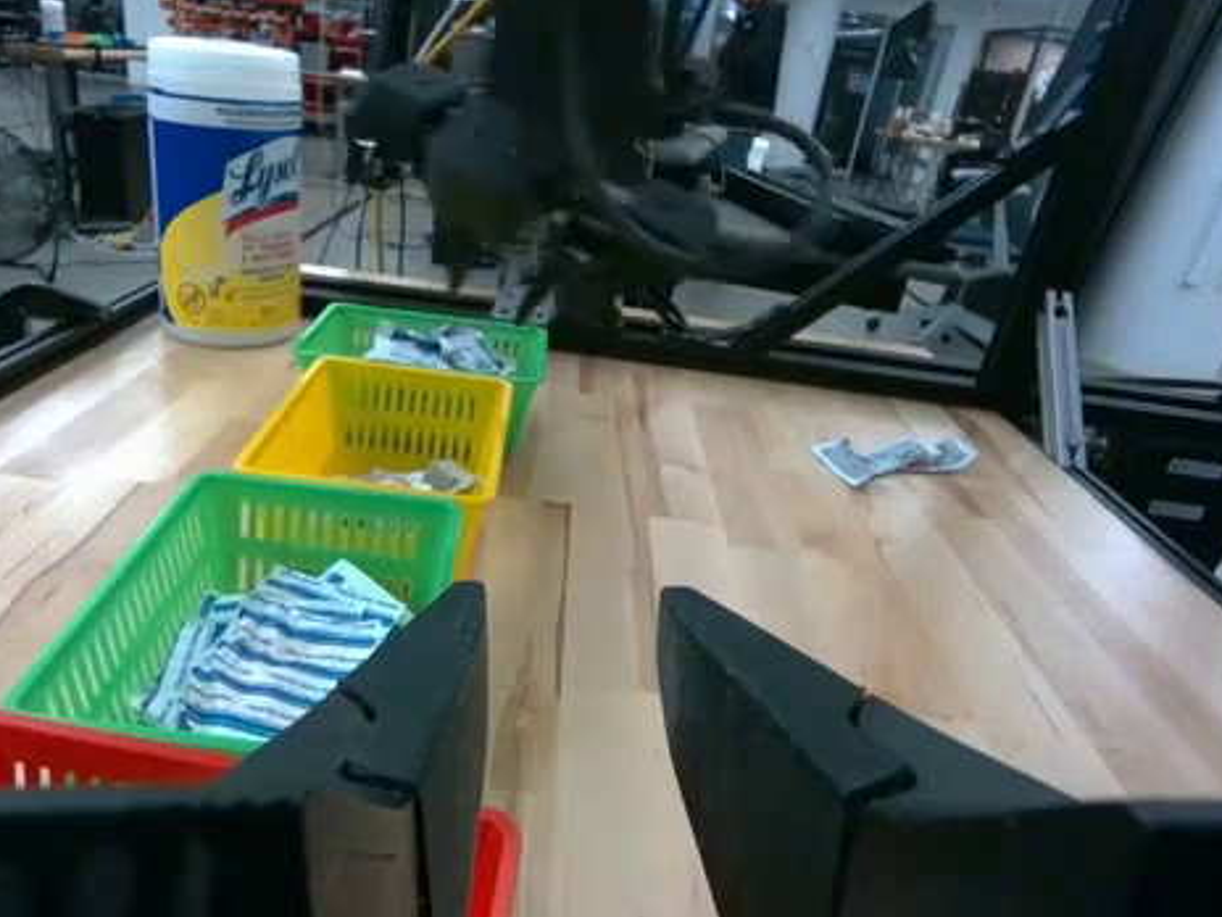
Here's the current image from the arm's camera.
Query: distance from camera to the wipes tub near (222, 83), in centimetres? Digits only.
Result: 57.8
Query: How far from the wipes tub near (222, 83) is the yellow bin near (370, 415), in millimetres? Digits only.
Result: 265
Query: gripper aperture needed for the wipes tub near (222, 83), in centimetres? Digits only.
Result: 10.4
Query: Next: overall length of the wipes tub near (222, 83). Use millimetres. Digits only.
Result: 213
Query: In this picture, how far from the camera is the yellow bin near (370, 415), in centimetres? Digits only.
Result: 51.2
